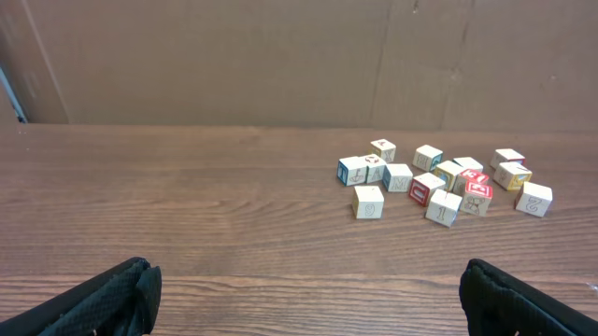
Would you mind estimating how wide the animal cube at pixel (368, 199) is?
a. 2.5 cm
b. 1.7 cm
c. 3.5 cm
c
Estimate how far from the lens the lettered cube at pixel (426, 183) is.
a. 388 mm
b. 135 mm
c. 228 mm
a
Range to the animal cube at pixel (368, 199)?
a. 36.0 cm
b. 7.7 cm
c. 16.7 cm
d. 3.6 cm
a
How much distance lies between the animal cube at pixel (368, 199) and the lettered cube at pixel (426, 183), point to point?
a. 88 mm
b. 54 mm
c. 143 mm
a
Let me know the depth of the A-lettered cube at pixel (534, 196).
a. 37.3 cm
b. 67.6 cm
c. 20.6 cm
a
